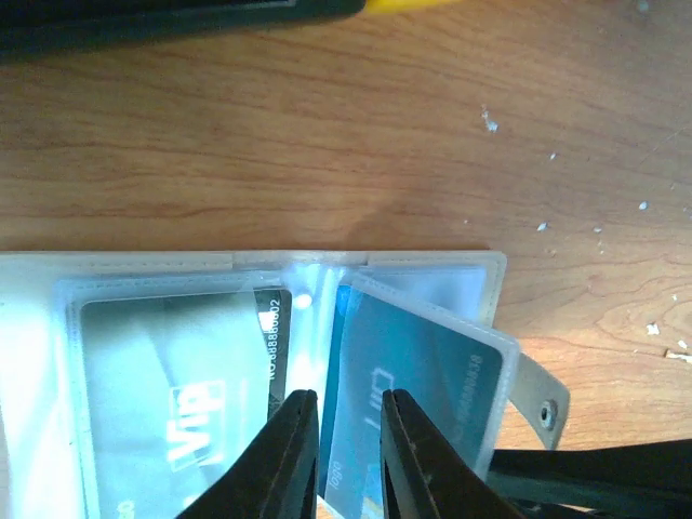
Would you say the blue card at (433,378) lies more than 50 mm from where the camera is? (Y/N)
Y
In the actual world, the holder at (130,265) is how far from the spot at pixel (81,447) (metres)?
0.052 m
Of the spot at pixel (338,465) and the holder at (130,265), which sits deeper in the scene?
the spot at pixel (338,465)
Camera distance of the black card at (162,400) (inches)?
4.7 in
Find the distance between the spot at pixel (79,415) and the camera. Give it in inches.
4.5 in
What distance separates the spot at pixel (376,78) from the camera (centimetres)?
12.3 cm
